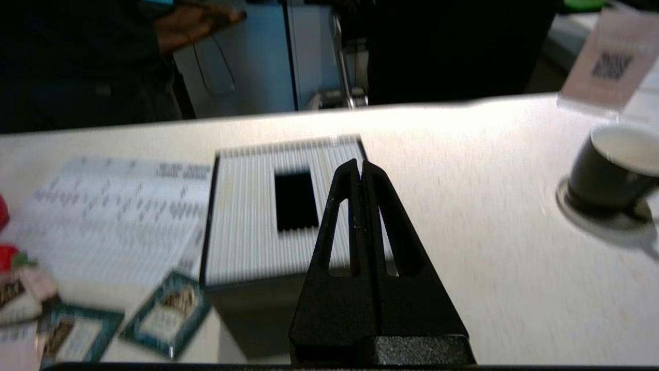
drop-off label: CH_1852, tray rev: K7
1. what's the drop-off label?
The drop-off label is CH_1852.
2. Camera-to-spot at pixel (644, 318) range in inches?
approx. 13.2 inches
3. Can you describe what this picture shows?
A black gripper reaches over a pale table holding a box with a ribbed white top, a printed sheet, some small framed picture-like items and a cup, with a dark, blurry background behind.
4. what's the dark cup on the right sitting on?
The dark cup is sitting on a saucer.
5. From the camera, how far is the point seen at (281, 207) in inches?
approx. 10.1 inches
